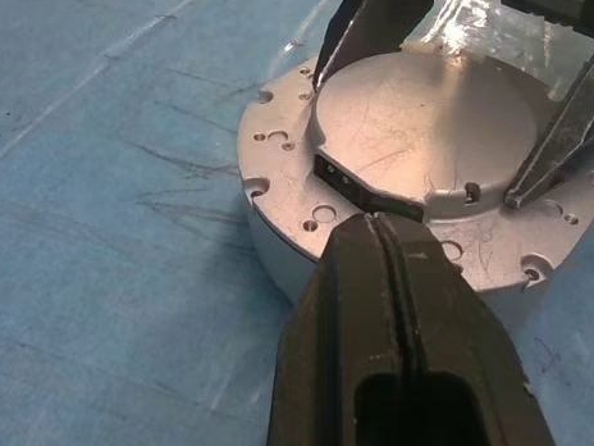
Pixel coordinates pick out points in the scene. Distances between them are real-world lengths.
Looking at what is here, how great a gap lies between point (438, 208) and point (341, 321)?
0.173ft

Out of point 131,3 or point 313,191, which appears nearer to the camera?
point 313,191

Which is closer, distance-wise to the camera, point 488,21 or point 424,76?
point 424,76

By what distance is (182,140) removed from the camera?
174 mm

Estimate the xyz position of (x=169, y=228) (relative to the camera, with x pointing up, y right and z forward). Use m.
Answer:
(-0.002, -0.037, 0.151)

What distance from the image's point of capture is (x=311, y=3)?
0.231 meters

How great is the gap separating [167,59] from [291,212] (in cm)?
12.1

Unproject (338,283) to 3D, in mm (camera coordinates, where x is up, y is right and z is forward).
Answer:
(-8, 6, 71)

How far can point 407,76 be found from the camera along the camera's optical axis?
13.2cm

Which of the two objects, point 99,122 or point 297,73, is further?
point 99,122

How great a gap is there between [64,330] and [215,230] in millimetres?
48

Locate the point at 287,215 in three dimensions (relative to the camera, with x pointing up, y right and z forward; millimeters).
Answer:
(2, -2, 113)

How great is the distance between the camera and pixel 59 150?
0.171 meters

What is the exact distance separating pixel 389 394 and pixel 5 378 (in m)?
0.104

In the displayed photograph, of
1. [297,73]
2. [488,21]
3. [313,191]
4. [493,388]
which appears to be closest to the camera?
[493,388]

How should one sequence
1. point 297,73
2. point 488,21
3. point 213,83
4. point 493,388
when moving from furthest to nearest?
point 488,21, point 213,83, point 297,73, point 493,388

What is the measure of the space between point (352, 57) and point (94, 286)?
9.4 cm

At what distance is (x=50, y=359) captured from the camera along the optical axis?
127 millimetres

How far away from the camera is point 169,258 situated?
145 millimetres

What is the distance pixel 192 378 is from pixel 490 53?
0.180 meters

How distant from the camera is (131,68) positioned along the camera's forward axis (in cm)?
19.9

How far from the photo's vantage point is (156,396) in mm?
122

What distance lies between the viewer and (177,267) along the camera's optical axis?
143 mm
